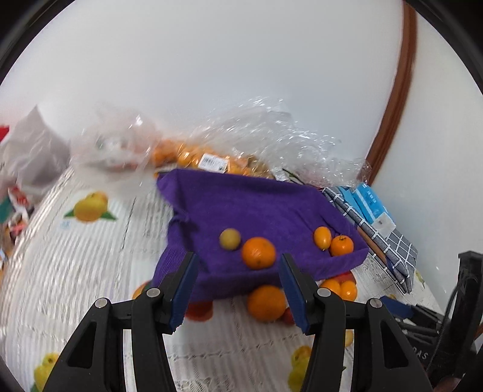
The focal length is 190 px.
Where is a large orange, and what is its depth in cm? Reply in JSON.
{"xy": [259, 253], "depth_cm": 20.8}
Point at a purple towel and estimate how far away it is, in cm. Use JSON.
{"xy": [208, 203], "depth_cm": 29.9}
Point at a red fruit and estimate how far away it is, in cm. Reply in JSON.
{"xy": [287, 317], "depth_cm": 16.8}
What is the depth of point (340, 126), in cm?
52.3
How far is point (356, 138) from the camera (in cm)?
56.6
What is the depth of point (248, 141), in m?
0.435
